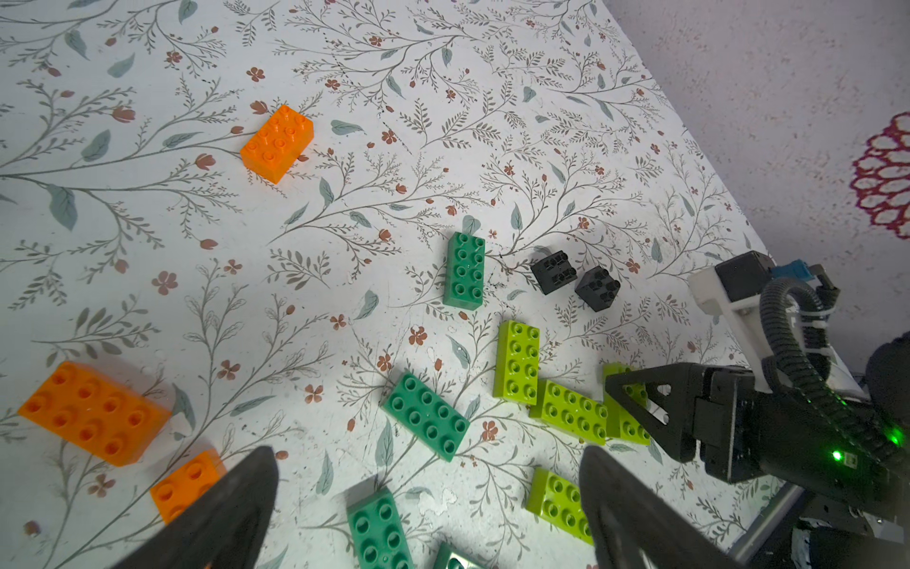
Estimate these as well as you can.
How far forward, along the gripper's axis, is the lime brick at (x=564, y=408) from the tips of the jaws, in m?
The fingertips would come level with the lime brick at (x=564, y=408) after a forward move of 0.136 metres.

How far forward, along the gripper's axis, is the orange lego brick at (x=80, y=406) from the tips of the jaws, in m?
The fingertips would come level with the orange lego brick at (x=80, y=406) after a forward move of 0.076 metres.

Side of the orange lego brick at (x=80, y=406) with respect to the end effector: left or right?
With respect to the fingers, the orange lego brick at (x=80, y=406) is located on the left.

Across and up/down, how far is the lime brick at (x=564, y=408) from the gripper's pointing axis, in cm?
To line the gripper up with the lime brick at (x=564, y=408) in its own frame, it should move 11.3 centimetres to the right and 12.7 centimetres down.

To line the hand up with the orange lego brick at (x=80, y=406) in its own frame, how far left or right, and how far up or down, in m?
To center the orange lego brick at (x=80, y=406) on the tool axis, the gripper moves 0.211 metres to the left and 0.060 metres down.

